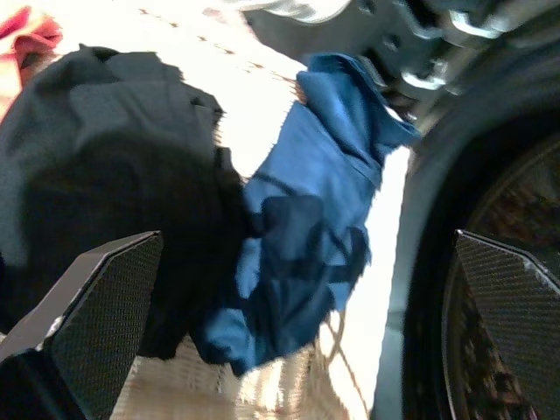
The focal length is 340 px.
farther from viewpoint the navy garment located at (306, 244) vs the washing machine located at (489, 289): the navy garment
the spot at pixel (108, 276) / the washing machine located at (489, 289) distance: 96 mm
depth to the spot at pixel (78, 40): 271 mm
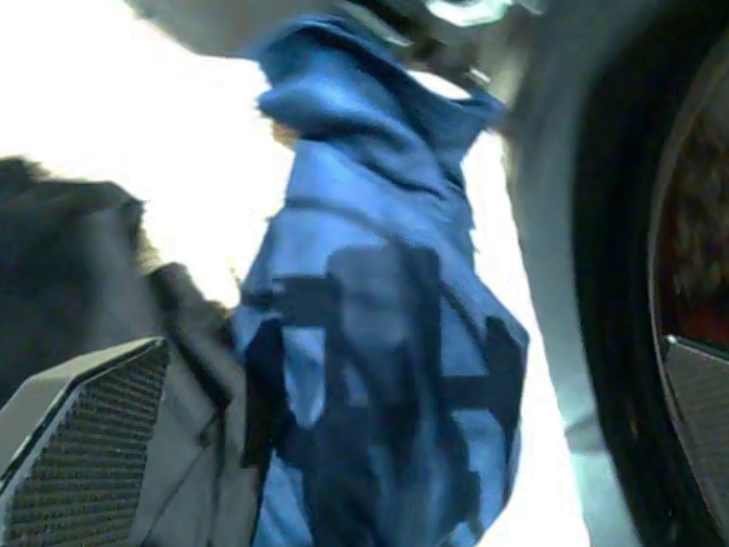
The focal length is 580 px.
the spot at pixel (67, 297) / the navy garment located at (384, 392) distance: 140 mm
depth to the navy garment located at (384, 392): 222 mm
